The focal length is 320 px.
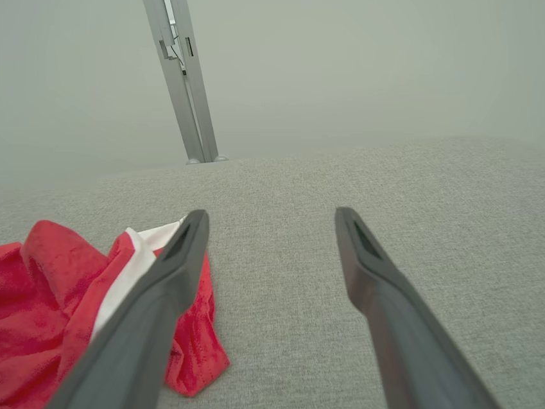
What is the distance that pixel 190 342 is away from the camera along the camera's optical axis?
0.199 m

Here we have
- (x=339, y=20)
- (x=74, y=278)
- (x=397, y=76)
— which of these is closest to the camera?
(x=74, y=278)

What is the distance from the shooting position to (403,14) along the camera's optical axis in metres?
0.579

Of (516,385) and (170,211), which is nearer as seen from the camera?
(516,385)

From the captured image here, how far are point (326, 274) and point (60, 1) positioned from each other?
69.3 cm

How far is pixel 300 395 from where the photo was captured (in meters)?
0.183

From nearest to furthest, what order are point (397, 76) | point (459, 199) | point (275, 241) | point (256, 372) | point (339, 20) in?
point (256, 372), point (275, 241), point (459, 199), point (339, 20), point (397, 76)

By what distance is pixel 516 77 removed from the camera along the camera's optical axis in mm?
644

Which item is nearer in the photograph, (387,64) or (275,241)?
(275,241)

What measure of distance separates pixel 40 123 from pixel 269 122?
1.723 feet

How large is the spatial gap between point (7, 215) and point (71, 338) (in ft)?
1.053

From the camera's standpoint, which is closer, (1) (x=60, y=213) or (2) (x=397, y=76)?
(1) (x=60, y=213)

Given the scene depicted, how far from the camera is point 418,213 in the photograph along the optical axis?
299mm

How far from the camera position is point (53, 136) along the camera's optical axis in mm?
710

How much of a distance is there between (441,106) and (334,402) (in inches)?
26.64

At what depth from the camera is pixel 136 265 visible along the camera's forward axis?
199 mm

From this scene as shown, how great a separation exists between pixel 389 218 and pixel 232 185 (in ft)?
0.577

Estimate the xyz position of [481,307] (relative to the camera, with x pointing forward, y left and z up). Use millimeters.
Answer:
(218, -140, -69)

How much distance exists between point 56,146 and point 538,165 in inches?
35.34

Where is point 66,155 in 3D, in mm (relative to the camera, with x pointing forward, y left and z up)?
(737, 496, 117)

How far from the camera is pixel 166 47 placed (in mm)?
610

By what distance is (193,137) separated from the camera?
2.360ft

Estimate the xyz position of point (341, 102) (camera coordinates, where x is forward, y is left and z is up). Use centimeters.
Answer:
(67.3, -14.7, 21.7)
